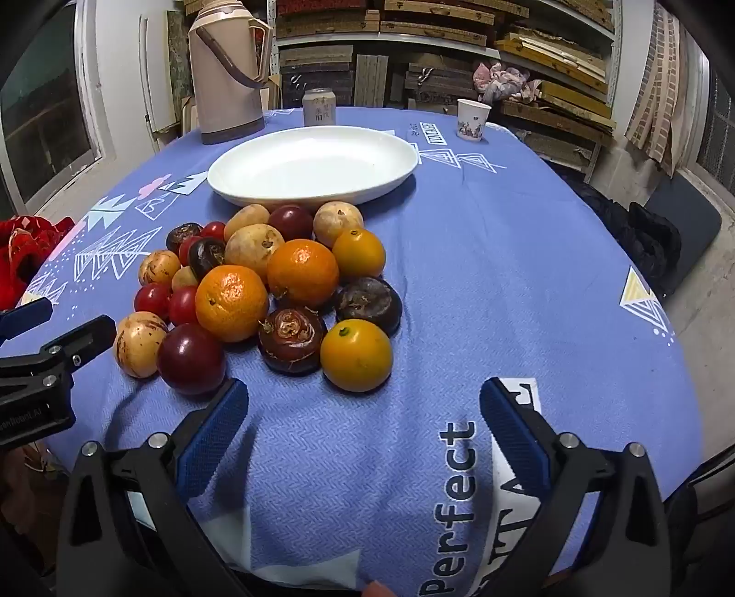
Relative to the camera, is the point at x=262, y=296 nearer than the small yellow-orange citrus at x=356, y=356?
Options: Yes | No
No
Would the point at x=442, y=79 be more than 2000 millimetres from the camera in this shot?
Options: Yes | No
No
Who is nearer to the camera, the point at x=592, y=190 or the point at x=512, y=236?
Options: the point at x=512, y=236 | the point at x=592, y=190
the point at x=512, y=236
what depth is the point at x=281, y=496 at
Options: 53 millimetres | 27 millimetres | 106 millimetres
106 millimetres
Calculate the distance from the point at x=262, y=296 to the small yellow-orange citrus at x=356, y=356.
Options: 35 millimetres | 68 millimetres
68 millimetres
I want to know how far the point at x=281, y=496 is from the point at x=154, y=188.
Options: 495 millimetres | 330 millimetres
495 millimetres
